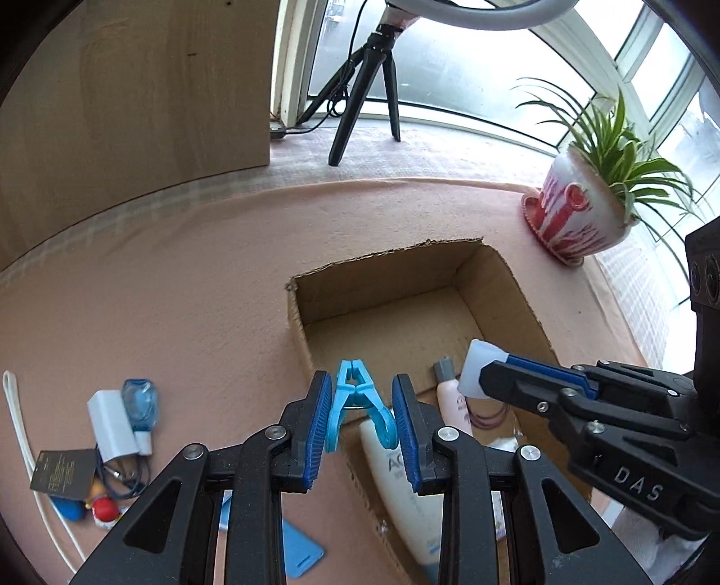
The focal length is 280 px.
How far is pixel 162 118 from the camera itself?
188 mm

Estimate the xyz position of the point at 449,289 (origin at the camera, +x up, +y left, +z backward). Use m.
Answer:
(0.016, -0.089, -0.269)

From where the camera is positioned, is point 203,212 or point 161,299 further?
point 203,212

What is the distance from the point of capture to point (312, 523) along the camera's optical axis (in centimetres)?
15.5

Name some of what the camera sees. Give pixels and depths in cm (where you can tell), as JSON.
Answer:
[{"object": "tripod", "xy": [365, 86], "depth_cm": 26.1}, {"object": "white cord", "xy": [20, 428]}, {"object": "white charger", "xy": [110, 421]}, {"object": "potted plant", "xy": [581, 212], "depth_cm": 27.5}, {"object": "blue flat case", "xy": [302, 549]}, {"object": "light blue clothes peg", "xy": [356, 403]}]

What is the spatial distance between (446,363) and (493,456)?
5.95 inches

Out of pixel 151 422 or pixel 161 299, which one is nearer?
pixel 151 422

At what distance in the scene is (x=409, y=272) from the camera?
220 mm

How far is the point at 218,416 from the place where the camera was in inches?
6.91

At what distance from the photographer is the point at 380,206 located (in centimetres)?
30.9

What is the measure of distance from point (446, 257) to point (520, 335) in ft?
0.317

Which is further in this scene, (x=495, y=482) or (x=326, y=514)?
(x=326, y=514)

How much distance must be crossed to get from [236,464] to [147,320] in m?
0.199

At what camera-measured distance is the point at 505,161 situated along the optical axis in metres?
0.492

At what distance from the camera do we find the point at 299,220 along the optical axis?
0.894 ft

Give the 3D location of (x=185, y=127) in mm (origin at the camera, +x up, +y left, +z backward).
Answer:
(198, 195, -214)

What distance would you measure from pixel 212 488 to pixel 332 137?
44.0 cm

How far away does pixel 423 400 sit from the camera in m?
0.217
